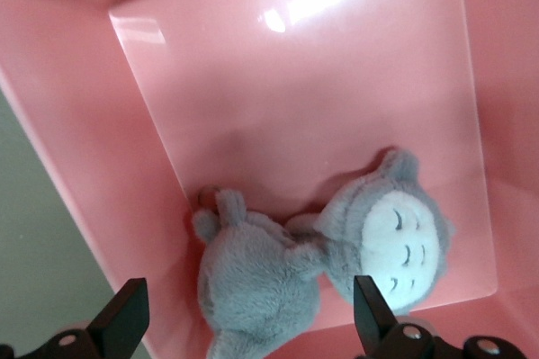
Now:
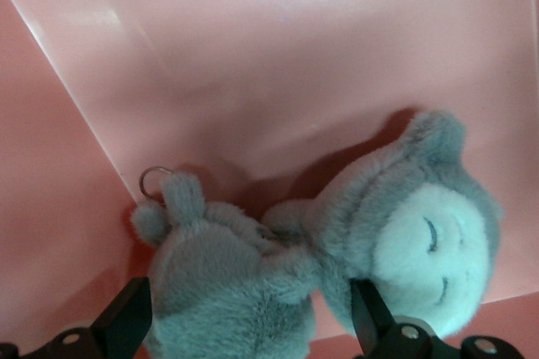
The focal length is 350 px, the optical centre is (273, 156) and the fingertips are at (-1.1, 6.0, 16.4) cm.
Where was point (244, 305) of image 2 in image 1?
[273, 279]
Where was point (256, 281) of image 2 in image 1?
[282, 262]
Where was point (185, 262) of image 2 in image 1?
[233, 248]
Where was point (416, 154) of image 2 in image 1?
[388, 174]
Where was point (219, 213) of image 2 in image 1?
[255, 219]
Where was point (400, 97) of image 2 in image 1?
[382, 137]
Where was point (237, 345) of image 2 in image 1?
[266, 306]
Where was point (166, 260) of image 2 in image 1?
[219, 247]
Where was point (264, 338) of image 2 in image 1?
[285, 303]
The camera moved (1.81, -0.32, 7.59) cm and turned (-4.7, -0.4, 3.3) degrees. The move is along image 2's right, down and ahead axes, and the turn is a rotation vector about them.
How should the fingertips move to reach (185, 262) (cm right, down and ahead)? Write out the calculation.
Match in image 1: (233, 248)
Lens distortion: small
Without the rotation = (233, 248) rotated by (4.7, 0.4, -3.3) degrees = (241, 220)
Shift in x = 241 - 185 = 56 px
Pixels from centre = 241 - 273 = -32 px
Depth = (focal length * move right - pixels from centre * move ahead) / shift = (350 * 1.81 - (-32) * 7.59) / 56 = (633.5 - (-242.88)) / 56 = 876.38 / 56 = 15.6 cm
Right of the camera = (x - centre x) * depth / focal length = (185 - 273) * 15.6 / 350 = -3.9 cm
Down from the camera = (y - centre y) * depth / focal length = (262 - 156) * 15.6 / 350 = 4.7 cm
From the fingertips = (right, down, depth) - fingertips = (-3.9, 4.7, 15.6) - (-1.1, 6.0, 16.4) = (-2.8, -1.3, -0.8) cm
Is that point where the fingertips would close? maybe
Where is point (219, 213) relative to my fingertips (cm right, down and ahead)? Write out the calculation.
Match in image 1: (255, 219)
Lens distortion: small
Without the rotation = (255, 219) rotated by (4.7, 0.4, -3.3) degrees = (260, 191)
Shift in x = 260 - 219 = 41 px
Pixels from centre = 260 - 273 = -13 px
Depth = (focal length * move right - pixels from centre * move ahead) / shift = (350 * 1.81 - (-13) * 7.59) / 41 = (633.5 - (-98.67)) / 41 = 732.17 / 41 = 17.9 cm
Right of the camera = (x - centre x) * depth / focal length = (219 - 273) * 17.9 / 350 = -2.8 cm
Down from the camera = (y - centre y) * depth / focal length = (213 - 156) * 17.9 / 350 = 2.9 cm
From the fingertips = (right, down, depth) - fingertips = (-2.8, 2.9, 17.9) - (-1.1, 6.0, 16.4) = (-1.7, -3.1, 1.5) cm
Is that point where the fingertips would close? no
